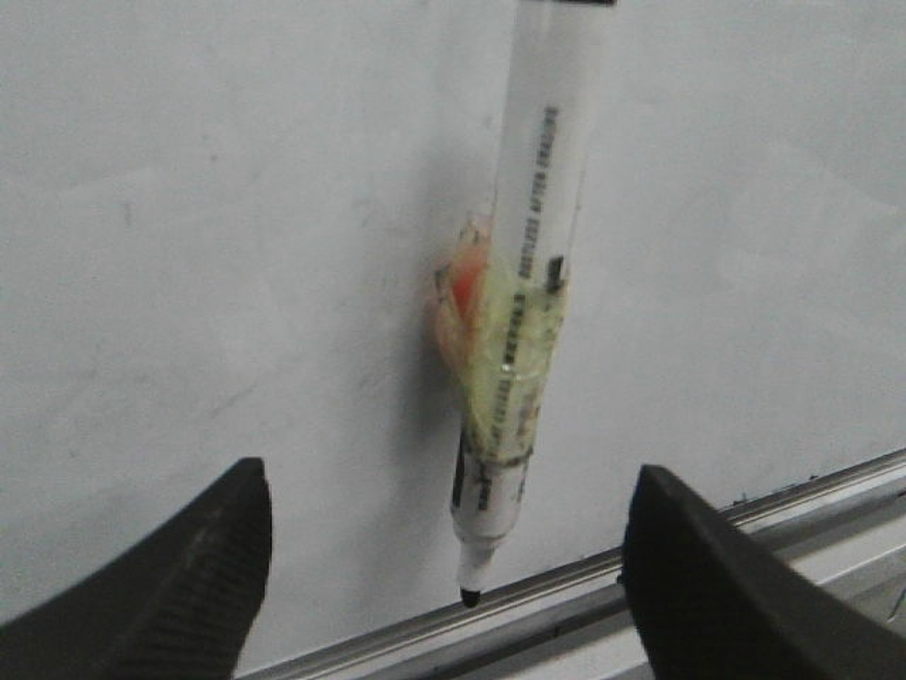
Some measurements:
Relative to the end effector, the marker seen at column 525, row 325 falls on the right.
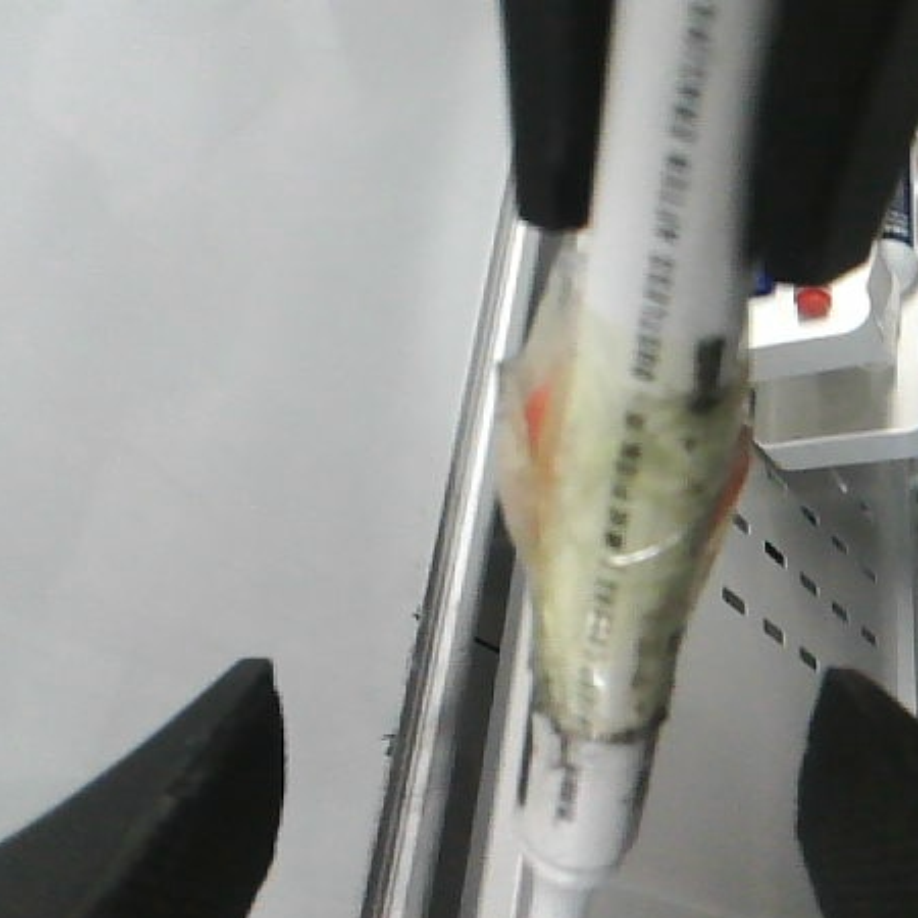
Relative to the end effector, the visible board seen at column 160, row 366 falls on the left.
